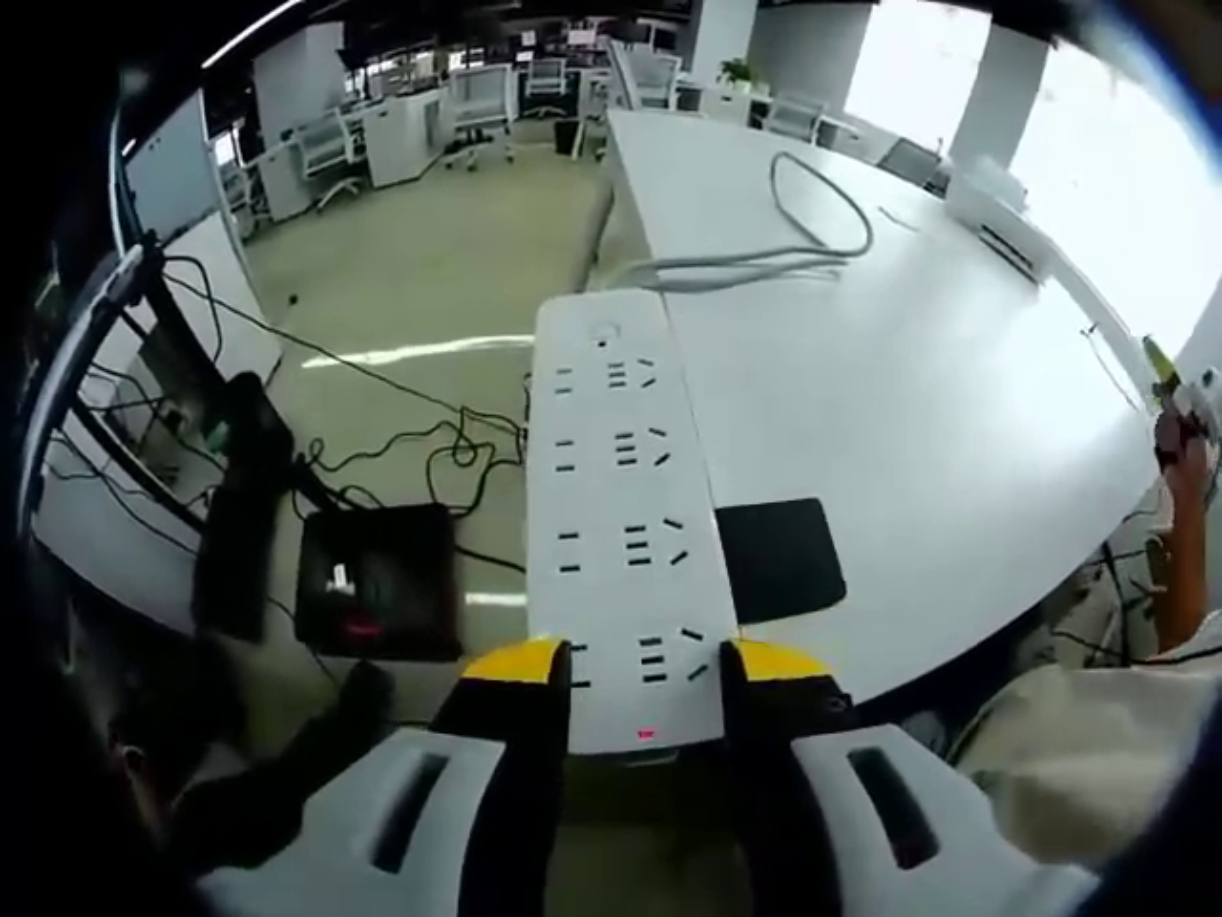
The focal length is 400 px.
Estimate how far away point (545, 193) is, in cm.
204.2
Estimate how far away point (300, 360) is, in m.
1.15
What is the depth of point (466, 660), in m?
0.76
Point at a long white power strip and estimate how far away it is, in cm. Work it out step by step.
Location: (621, 507)
Opposite edges: (527, 540), (712, 504)
Apparent span = √((712 − 527)² + (540 − 504)²) = 188 px
Actual span ≈ 7.2 cm
Depth = focal length × actual span ÷ apparent span = 400 × 7.2 ÷ 188 = 15.3 cm
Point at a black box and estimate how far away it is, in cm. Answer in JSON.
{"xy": [375, 579], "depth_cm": 75.0}
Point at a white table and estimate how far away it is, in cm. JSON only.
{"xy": [919, 402], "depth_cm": 22.8}
